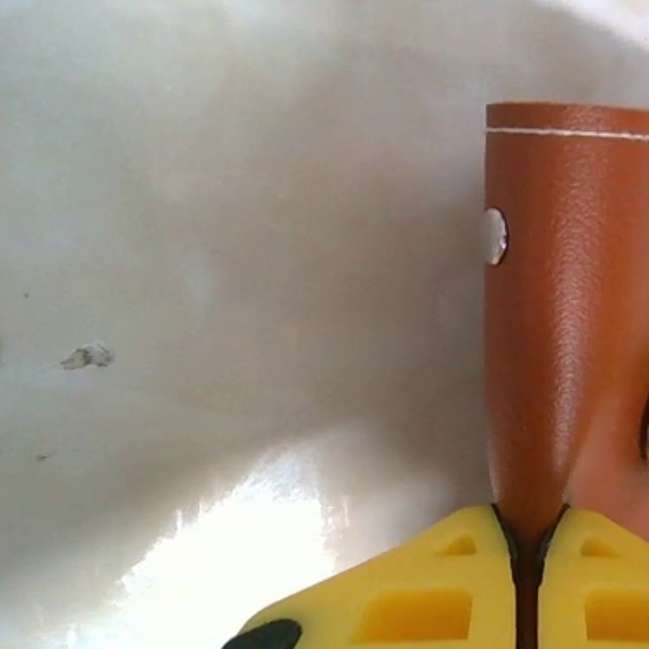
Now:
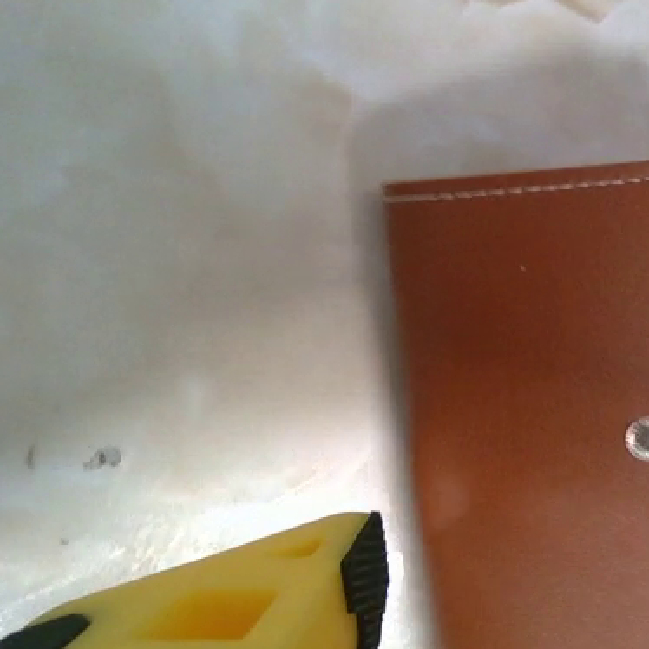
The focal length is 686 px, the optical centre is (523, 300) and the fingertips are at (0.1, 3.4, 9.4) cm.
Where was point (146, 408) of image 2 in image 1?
[138, 302]
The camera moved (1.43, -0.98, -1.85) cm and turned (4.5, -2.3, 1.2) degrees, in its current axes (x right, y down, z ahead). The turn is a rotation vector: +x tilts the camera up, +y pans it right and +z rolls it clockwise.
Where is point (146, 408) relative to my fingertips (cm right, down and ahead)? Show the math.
Match in image 1: (138, 302)
Lens distortion: small
With the camera's turn undone = (138, 302) rotated by (-4.5, 2.3, -1.2) degrees = (173, 363)
Parallax in y = 363 − 408 = -45 px
Pixels from centre = 363 − 300 = 63 px
Depth = (focal length × move down − pixels from centre × move ahead) ÷ parallax = (686 × (-0.98) − 63 × (-1.85)) ÷ (-45) = (-672.28 − (-116.55)) ÷ (-45) = -555.73 ÷ (-45) = 12.3 cm
Right of the camera = (x − centre x) × depth ÷ focal length = (146 − 523) × 12.3 ÷ 686 = -6.8 cm
Down from the camera = (y − centre y) × depth ÷ focal length = (408 − 300) × 12.3 ÷ 686 = 1.9 cm
Offset = (right, down, depth) − fingertips = (-6.8, 1.9, 12.3) − (0.1, 3.4, 9.4) = (-6.9, -1.5, 2.9) cm
Between the fingers? no
